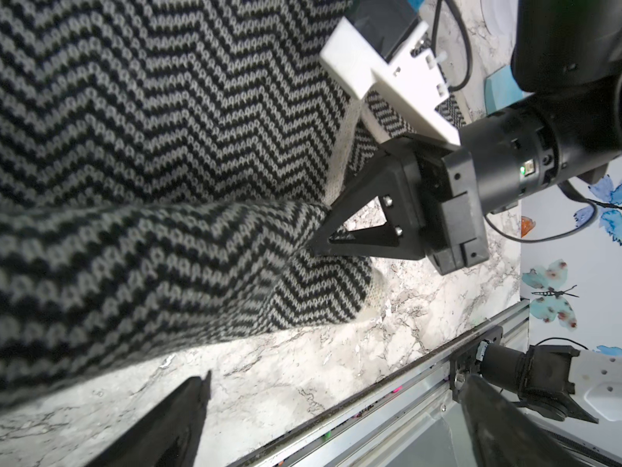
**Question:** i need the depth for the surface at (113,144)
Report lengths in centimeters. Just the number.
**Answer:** 15.7

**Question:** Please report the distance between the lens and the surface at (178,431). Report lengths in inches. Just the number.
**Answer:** 3.0

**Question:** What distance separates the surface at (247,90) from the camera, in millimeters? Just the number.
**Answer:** 191

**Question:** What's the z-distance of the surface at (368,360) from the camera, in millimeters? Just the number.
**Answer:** 291

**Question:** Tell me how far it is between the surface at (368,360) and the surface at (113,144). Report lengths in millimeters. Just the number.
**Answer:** 287

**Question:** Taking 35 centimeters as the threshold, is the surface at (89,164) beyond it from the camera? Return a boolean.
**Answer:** False

